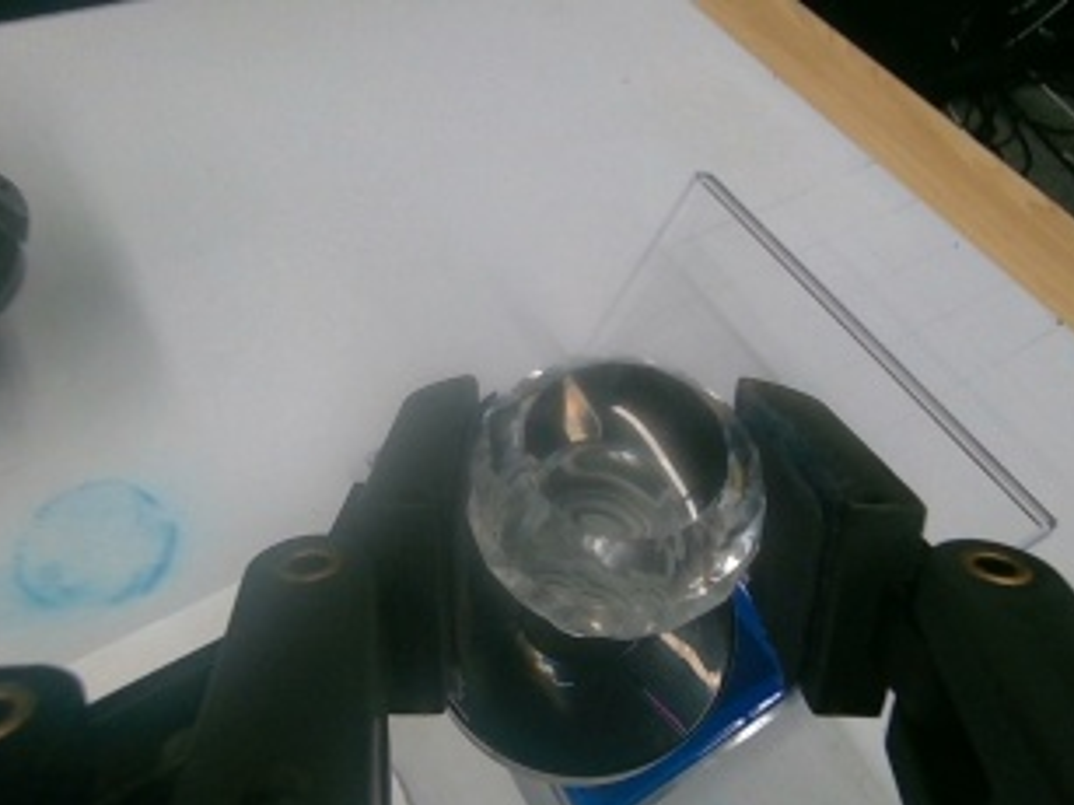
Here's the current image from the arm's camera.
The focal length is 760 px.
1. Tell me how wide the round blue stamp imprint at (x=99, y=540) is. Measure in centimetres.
~4.9 cm
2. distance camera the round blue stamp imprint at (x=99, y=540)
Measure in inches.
~9.7 in
